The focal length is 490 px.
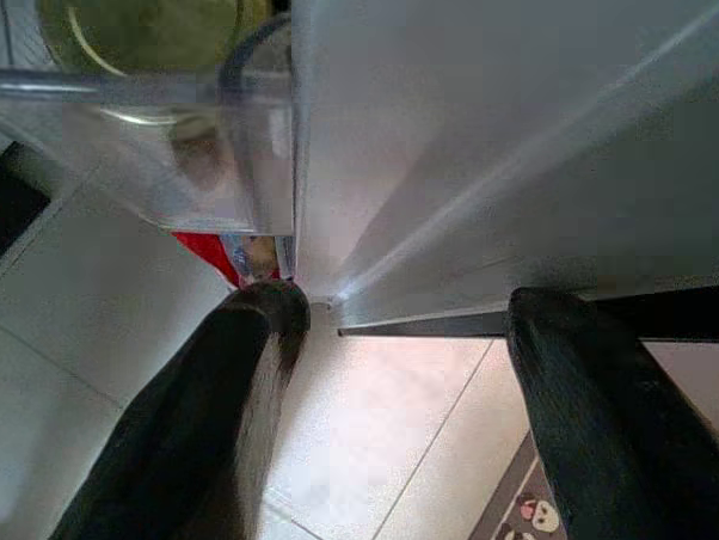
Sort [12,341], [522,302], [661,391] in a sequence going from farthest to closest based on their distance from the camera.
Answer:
1. [12,341]
2. [522,302]
3. [661,391]

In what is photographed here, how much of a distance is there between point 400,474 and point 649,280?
2.244ft

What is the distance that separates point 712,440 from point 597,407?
0.01 metres

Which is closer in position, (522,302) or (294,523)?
(522,302)

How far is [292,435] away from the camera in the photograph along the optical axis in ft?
2.25

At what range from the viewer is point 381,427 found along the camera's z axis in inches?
27.73

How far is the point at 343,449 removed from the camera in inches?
27.37

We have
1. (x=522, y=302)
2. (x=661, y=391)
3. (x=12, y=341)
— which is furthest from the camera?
(x=12, y=341)

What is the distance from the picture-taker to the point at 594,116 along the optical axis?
0.07 meters

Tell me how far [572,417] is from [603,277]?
30 mm

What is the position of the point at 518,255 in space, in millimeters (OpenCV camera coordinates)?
(32, -3, 98)

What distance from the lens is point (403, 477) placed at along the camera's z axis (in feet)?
2.30

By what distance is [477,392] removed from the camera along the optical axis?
0.73 m

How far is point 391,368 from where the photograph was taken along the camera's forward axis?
71.6 centimetres

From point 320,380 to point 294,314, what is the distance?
62.5 centimetres

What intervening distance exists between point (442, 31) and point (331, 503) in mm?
728

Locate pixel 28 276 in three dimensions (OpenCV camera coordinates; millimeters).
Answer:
(-444, 9, 653)

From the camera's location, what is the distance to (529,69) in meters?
0.06

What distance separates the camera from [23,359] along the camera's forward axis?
64.5 cm

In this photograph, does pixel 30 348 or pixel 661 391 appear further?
pixel 30 348

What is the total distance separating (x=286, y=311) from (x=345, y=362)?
632 mm

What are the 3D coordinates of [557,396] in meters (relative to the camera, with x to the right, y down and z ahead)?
(0.032, 0.020, 0.077)
